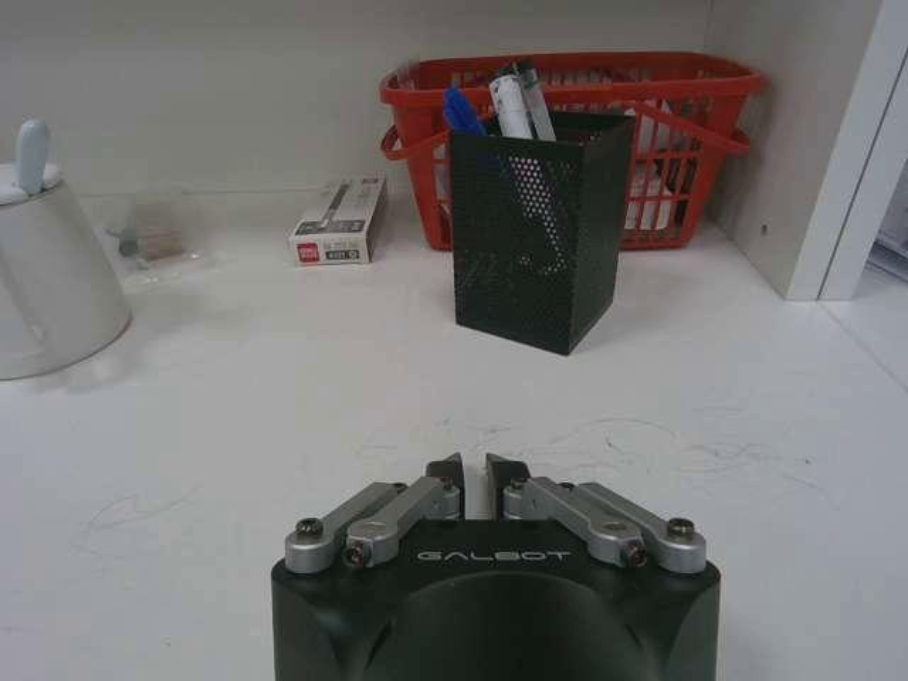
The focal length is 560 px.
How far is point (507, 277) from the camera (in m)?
0.29
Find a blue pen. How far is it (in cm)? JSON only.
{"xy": [461, 117], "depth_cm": 26.5}
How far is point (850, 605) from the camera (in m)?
0.17
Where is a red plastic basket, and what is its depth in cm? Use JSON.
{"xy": [685, 98], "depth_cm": 33.5}
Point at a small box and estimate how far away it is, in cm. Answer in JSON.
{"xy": [335, 233], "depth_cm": 40.0}
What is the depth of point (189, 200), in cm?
53.7
